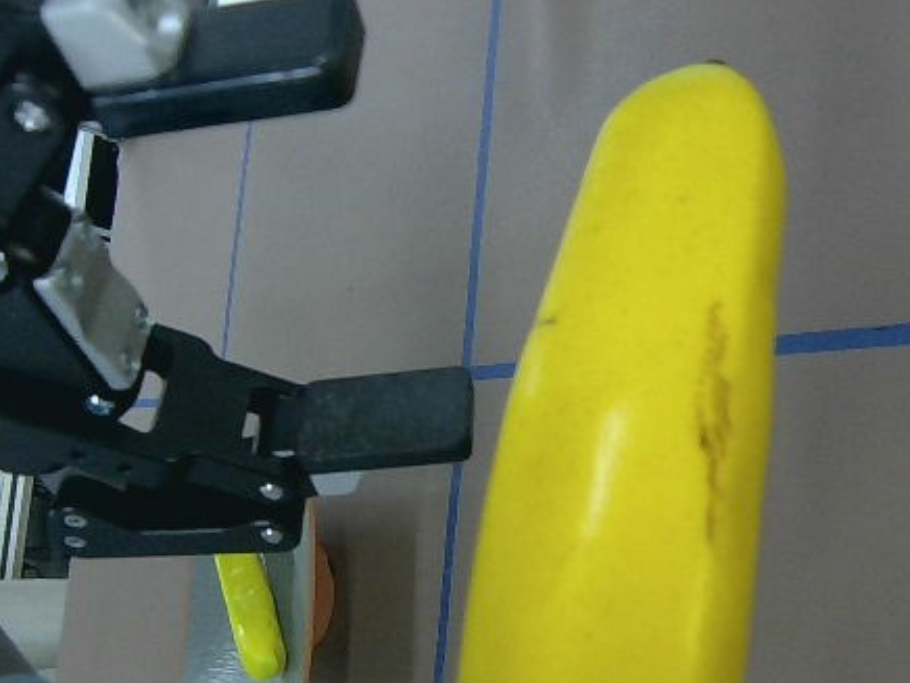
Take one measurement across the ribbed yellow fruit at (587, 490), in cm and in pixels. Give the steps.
Physical size ≈ 3.6 cm
Edge pixels: (490, 480), (760, 508)
Size in pixels = sqrt((760 - 490)^2 + (508 - 480)^2) = 271 px
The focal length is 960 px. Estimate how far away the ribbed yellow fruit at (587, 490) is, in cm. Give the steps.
Distance = focal length * physical size / size in pixels = 960 * 3.6 / 271 = 12.8 cm
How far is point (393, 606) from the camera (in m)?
0.703
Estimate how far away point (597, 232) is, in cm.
14.1
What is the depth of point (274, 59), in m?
0.165
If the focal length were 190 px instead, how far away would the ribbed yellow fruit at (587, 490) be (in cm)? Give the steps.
Distance = focal length * physical size / size in pixels = 190 * 3.6 / 271 = 2.5 cm
